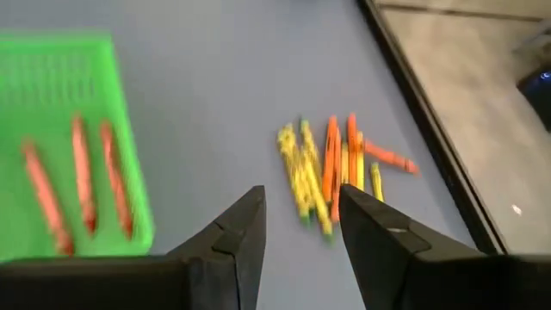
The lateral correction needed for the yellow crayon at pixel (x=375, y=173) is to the right.
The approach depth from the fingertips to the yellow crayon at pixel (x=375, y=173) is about 16 centimeters.
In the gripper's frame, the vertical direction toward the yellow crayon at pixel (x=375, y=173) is down.
